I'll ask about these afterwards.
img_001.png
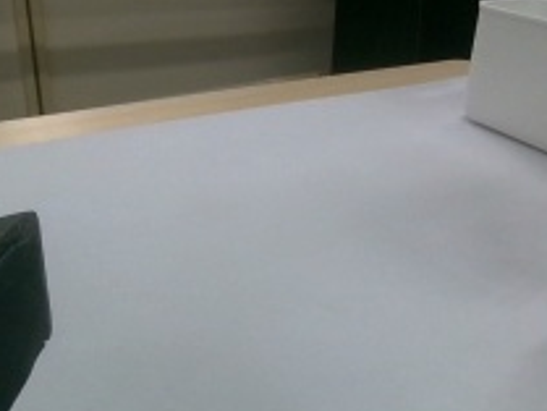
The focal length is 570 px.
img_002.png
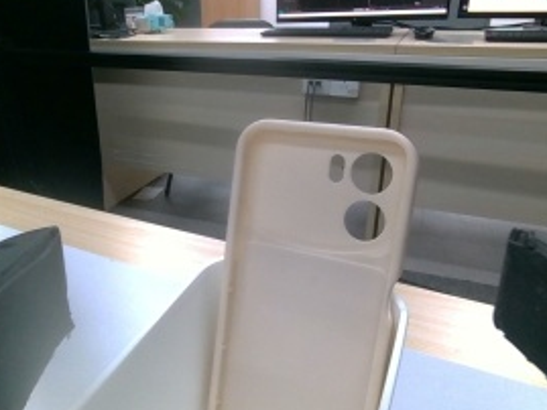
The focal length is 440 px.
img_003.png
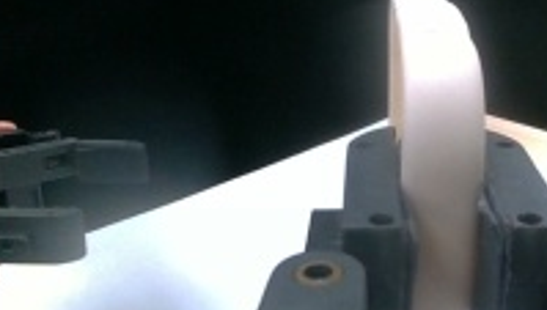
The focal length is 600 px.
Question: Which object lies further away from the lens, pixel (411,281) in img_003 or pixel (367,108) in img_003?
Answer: Pixel (367,108) in img_003 sits farther back.

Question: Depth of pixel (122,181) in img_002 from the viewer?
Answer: Close to 196.8 cm.

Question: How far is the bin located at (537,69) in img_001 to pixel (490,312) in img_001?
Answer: They're about 22.4 cm apart.

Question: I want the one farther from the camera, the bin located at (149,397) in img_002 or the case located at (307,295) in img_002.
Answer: That would be the case.

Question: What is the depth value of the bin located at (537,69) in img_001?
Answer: It's about 41.2 cm away.

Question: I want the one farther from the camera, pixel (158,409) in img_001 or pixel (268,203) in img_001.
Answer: Pixel (268,203) in img_001 is the more distant one.

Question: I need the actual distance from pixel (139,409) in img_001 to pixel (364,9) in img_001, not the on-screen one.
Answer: approx 139.1 cm

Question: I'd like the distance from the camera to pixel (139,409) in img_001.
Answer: Depth: 20.2 cm.

